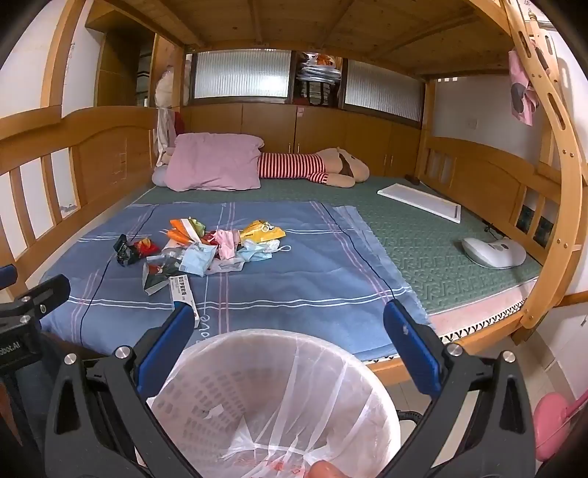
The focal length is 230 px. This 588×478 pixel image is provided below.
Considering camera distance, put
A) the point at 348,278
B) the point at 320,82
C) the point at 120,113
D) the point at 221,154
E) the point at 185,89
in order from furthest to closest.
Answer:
the point at 320,82 → the point at 185,89 → the point at 221,154 → the point at 120,113 → the point at 348,278

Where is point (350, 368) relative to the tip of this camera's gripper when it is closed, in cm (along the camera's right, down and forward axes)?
(6.9, 11.8, 10.2)

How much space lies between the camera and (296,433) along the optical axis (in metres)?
0.289

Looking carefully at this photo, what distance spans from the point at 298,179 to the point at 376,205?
0.501m

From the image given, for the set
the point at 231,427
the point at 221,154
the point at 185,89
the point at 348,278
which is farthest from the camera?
the point at 185,89

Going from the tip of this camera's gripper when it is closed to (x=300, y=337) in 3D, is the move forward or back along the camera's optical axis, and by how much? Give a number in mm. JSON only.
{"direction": "forward", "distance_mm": 141}

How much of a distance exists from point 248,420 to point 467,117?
1917 millimetres

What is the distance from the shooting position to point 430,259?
2.016 ft

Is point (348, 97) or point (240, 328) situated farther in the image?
point (348, 97)

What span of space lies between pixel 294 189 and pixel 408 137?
3.950 feet

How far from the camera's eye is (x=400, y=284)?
1.632 feet

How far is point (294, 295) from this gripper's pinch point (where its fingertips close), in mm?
333

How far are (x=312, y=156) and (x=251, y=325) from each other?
3.910ft

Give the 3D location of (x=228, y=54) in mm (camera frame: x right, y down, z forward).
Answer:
(-473, -1381, 1230)

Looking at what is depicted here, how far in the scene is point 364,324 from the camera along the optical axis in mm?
390

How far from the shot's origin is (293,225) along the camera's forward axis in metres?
0.740

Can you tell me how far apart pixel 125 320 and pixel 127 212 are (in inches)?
24.23

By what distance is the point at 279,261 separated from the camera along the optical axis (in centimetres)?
55.7

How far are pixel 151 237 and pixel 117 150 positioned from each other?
537 mm

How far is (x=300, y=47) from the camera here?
1.158 m

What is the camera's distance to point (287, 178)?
1.287 m

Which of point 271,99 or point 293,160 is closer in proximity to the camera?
point 293,160

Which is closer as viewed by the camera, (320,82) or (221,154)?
(221,154)

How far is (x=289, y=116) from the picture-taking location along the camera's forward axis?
1456mm

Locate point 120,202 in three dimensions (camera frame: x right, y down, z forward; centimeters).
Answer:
(-77.8, -16.4, 80.4)

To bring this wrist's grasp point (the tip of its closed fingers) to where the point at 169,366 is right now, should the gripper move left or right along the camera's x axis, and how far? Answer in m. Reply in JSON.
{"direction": "left", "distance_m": 0.053}

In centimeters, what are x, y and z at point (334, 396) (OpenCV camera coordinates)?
(5.8, 21.2, 24.8)
